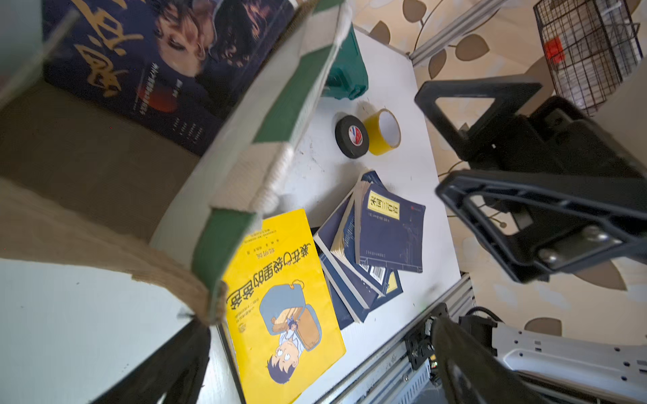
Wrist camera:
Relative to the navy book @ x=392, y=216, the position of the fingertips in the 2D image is lower.
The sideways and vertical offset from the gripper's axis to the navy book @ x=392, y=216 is 0.130 m to the right and 0.126 m down.
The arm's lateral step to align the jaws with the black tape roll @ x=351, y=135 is 0.062 m to the right.
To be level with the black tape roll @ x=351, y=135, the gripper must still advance 0.423 m.
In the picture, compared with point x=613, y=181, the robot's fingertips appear lower.
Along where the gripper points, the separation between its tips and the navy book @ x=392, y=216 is 0.301 m.
